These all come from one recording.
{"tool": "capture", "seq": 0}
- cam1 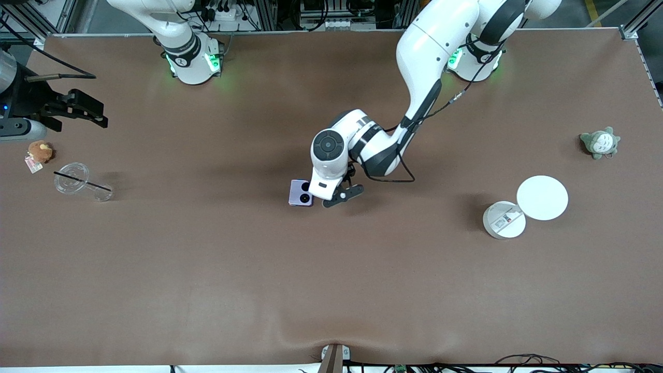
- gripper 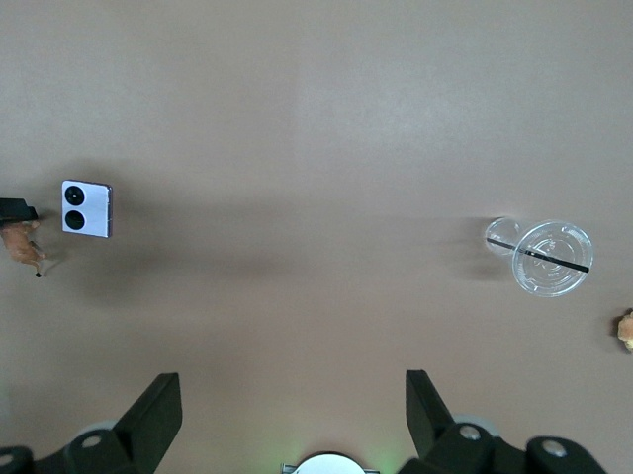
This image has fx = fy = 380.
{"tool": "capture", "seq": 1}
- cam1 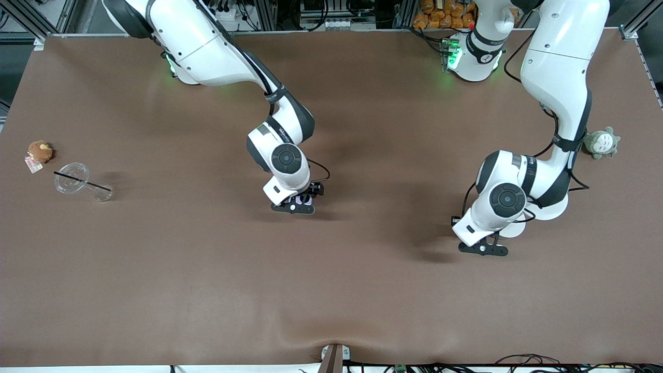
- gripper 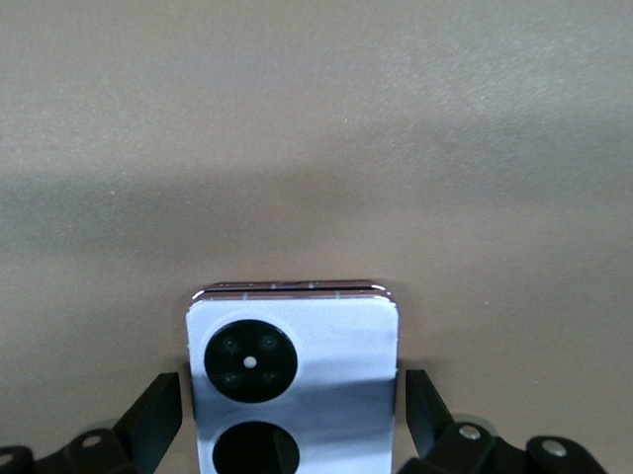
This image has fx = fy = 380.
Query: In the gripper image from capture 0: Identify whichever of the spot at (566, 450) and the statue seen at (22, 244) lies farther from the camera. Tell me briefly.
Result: The farther one is the statue seen at (22, 244).
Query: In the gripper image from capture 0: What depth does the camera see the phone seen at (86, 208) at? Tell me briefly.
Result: Maybe 0.60 m.
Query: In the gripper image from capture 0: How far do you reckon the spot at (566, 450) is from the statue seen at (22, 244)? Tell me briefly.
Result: ~0.71 m
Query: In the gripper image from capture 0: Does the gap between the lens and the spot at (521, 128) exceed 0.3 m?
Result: Yes.
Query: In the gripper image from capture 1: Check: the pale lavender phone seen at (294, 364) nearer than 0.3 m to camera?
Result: Yes.
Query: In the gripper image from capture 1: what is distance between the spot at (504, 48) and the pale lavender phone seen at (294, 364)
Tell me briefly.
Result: The distance is about 0.13 m.
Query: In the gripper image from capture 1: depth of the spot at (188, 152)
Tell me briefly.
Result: 0.13 m from the camera.
